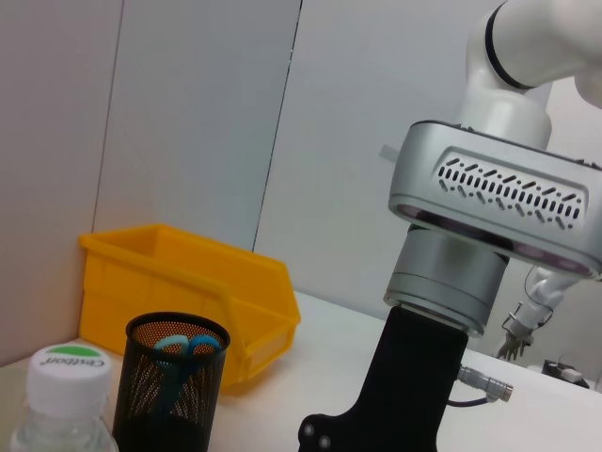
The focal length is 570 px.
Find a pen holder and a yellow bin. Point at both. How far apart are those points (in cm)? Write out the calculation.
Pen holder: pixel (167, 385), depth ≈ 43.3 cm
Yellow bin: pixel (149, 268), depth ≈ 57.9 cm
Difference across the image ≈ 9.3 cm
Depth difference = 57.9 - 43.3 = 14.6 cm
Total distance = √(difference across the image² + depth difference²) = √(9.3² + 14.6²) = 17.3 cm
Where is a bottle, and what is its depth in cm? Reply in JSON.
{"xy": [68, 376], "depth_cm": 22.0}
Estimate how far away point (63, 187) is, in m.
0.57
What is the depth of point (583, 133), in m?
2.39
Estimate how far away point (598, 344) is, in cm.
227.8
